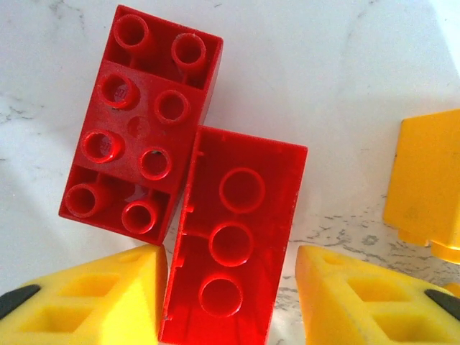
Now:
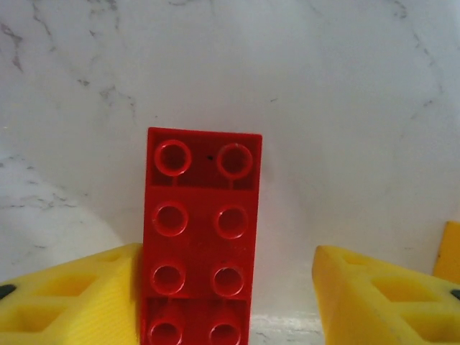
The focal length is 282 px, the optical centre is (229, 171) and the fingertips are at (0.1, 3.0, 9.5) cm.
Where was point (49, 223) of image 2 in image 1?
[7, 136]
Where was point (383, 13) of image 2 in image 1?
out of view
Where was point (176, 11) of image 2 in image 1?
out of view
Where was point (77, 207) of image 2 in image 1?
[33, 119]
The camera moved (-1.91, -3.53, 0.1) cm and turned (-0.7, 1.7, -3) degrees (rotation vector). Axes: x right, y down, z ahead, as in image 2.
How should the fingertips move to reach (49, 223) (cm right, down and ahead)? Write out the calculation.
Same point in image 1: (7, 136)
Lens distortion: small
Corrected for the turn = (7, 136) rotated by (0.7, -1.7, 3) degrees = (-5, 119)
Disparity in y = 119 - 223 = -104 px
Pixels from centre = 119 - 171 = -52 px
Depth = (focal length * move down - pixels from centre * move ahead) / disparity = (282 * (-3.53) - (-52) * 0.1) / (-104) = (-995.46 - (-5.2)) / (-104) = -990.26 / (-104) = 9.5 cm
Right of the camera = (x - centre x) * depth / focal length = (49 - 229) * 9.5 / 282 = -6.1 cm
Down from the camera = (y - centre y) * depth / focal length = (223 - 171) * 9.5 / 282 = 1.8 cm
Offset = (right, down, depth) - fingertips = (-6.1, 1.8, 9.5) - (0.1, 3.0, 9.5) = (-6.2, -1.2, 0.0) cm
Would closing now pinch that exact spot? no
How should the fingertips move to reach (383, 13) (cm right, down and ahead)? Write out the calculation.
Same point in image 1: out of view, so can't triangulate
Depth: about 9.7 cm
Right of the camera: about 5.4 cm
Down from the camera: about -5.5 cm
Offset = (right, down, depth) - fingertips = (5.4, -5.5, 9.7) - (0.1, 3.0, 9.5) = (5.3, -8.5, 0.2) cm
Would closing now pinch that exact spot? no
